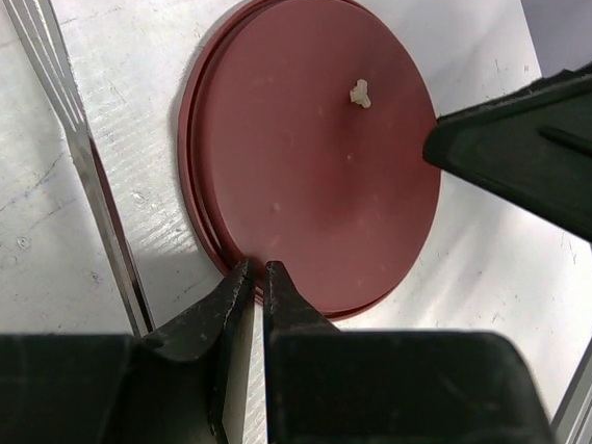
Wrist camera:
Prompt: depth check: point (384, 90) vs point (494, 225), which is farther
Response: point (494, 225)

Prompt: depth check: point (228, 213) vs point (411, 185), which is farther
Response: point (411, 185)

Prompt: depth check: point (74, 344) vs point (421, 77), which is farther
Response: point (421, 77)

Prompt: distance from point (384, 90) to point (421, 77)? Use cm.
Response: 2.9

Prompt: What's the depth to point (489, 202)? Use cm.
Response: 26.5

